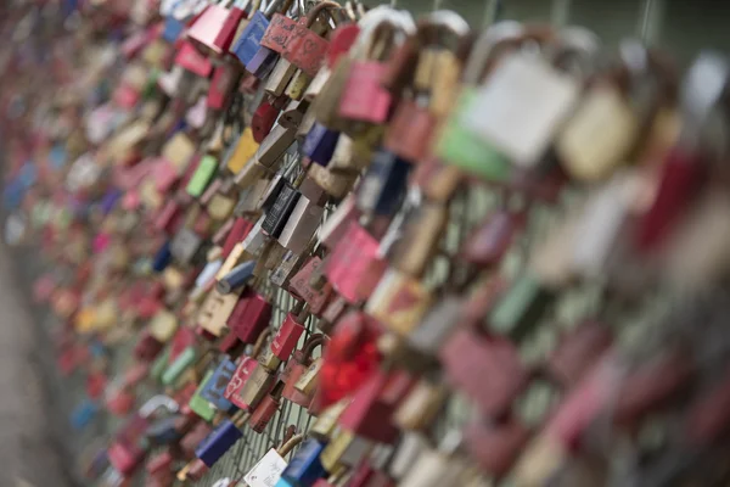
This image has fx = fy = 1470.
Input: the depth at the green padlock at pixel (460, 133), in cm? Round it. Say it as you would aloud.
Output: Sixty-four centimetres
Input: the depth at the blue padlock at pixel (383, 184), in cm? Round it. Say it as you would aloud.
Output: Seventy-two centimetres
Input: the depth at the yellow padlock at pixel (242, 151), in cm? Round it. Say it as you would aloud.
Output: Ninety-seven centimetres
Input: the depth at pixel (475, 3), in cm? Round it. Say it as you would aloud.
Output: Seventy-nine centimetres
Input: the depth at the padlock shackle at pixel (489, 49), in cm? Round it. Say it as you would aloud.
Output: Sixty-six centimetres
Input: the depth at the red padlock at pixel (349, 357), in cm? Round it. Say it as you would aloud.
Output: Seventy-four centimetres
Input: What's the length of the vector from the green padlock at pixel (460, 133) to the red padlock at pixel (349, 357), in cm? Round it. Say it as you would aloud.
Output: Fifteen centimetres
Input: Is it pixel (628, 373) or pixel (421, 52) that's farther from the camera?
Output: Pixel (421, 52)
